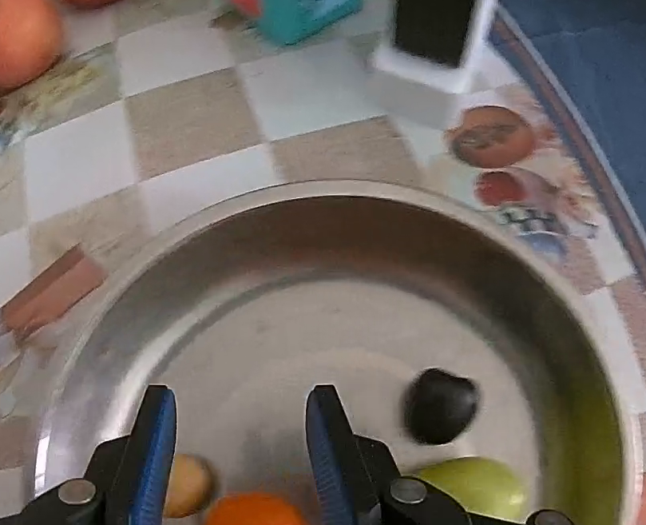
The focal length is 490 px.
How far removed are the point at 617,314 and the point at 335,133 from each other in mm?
166

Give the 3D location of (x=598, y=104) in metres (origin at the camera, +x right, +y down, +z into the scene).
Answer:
(0.170, -0.094, 0.252)

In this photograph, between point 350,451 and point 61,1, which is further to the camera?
point 61,1

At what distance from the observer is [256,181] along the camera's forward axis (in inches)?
9.09

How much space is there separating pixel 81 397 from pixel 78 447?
0.021 meters

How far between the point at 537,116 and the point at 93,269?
247 mm

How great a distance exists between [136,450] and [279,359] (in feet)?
0.379

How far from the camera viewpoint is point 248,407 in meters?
0.193

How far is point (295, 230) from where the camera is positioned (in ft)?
0.652

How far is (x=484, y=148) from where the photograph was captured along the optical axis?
0.240 metres

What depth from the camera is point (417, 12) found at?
196mm

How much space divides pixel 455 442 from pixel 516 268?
7.3 centimetres

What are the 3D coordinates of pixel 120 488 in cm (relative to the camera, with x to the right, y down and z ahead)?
(-3.5, 4.1, 7.5)

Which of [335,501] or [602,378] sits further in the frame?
[602,378]

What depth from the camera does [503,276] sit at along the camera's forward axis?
18.9 centimetres

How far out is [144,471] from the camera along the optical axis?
0.081 metres

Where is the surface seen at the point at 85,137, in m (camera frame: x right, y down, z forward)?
(-0.130, -0.071, 0.244)

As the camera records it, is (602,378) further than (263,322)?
No

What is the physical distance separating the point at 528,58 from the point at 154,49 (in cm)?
23.0

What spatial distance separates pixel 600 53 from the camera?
0.885ft

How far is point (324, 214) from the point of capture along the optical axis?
0.644ft

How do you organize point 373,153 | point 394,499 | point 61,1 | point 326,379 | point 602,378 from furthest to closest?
point 61,1 > point 373,153 > point 326,379 > point 602,378 > point 394,499

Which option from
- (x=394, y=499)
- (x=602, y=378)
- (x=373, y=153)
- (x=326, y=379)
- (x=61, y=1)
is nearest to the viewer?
(x=394, y=499)
